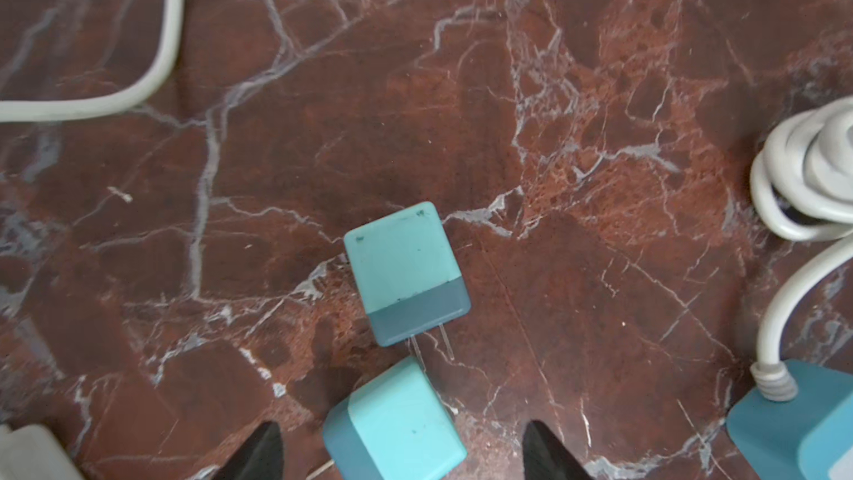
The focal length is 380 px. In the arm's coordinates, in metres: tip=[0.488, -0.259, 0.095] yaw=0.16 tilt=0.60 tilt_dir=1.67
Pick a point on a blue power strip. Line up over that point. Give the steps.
Blue power strip: pixel (846, 460)
Going straight down, the gripper lands at: (398, 383)
Error right in the image ≈ 0.173 m
Error up in the image ≈ -0.028 m
Image right, in the arm's axes = (cos(yaw), sin(yaw)) = (cos(0.16), sin(0.16)) = (0.987, 0.159)
Image up, in the arm's axes = (-sin(yaw), cos(yaw)) = (-0.159, 0.987)
Move = error right * image right + error up * image up = 0.173 * (0.987, 0.159) + (-0.028) * (-0.159, 0.987) = (0.175, 0.000) m
Target = tip + move = (0.488, -0.259) + (0.175, 0.000) = (0.663, -0.259) m
Length of the move = sqrt(0.175^2 + 0.000^2) = 0.175 m
Already lined up (within 0.02 m)? 0.175 >= 0.02, so no
